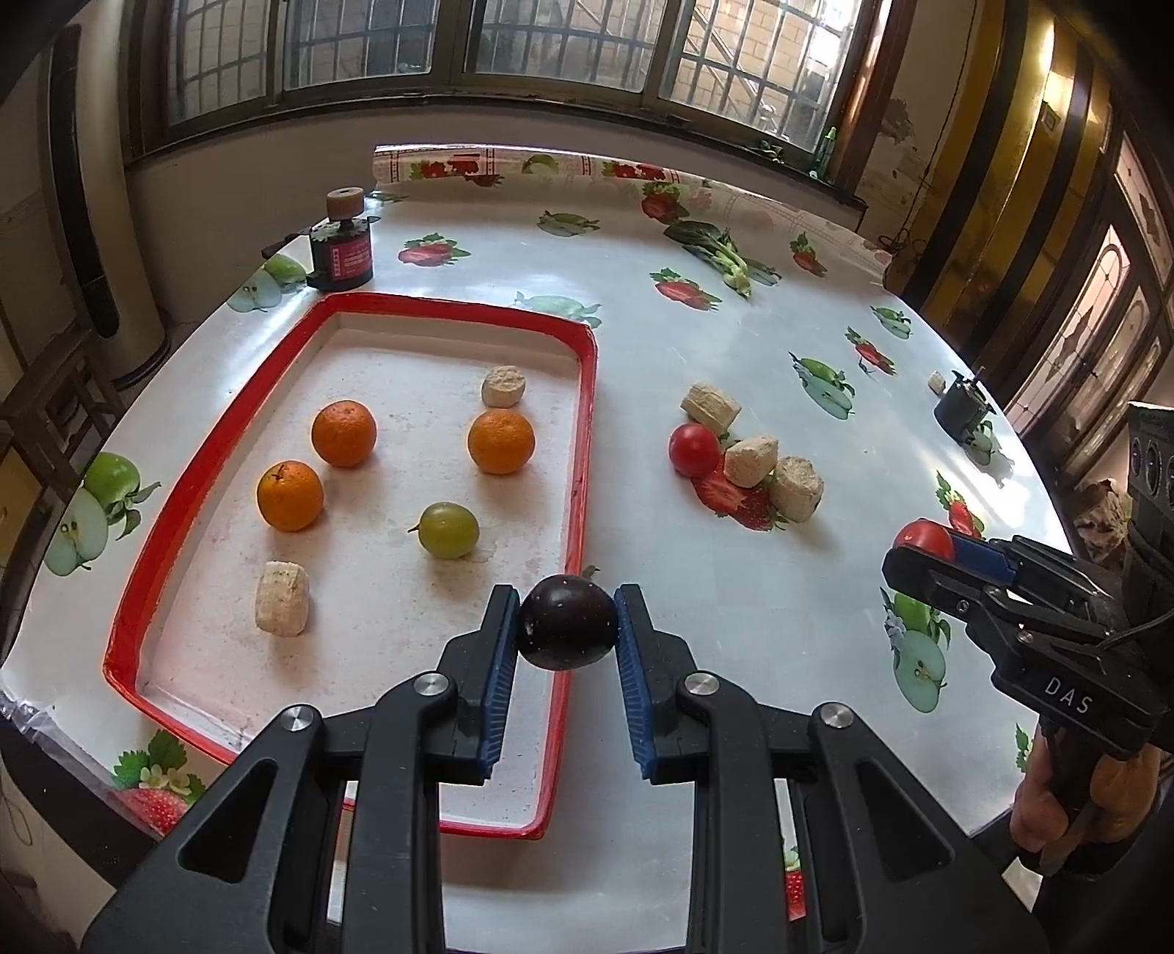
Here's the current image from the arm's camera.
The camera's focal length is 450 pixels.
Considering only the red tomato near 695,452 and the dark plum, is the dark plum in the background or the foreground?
the foreground
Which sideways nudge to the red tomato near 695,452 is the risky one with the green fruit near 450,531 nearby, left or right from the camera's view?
left
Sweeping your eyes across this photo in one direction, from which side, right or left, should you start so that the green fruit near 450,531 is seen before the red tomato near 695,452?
left
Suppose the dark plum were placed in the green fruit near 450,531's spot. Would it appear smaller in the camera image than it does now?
yes
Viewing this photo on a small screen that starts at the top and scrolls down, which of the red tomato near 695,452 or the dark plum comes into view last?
the dark plum
